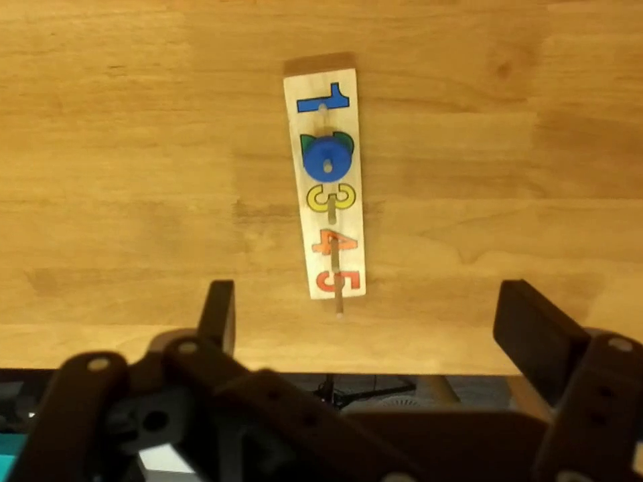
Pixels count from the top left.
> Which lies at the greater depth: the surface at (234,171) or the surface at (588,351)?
The surface at (234,171).
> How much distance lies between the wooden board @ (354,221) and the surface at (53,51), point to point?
About 10.8 inches.
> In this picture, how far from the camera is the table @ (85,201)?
About 16.7 inches.
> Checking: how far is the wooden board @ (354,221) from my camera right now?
About 17.2 inches.
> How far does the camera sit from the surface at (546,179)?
About 16.8 inches.
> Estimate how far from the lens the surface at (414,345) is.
About 20.9 inches.
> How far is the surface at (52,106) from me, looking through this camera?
About 14.8 inches.
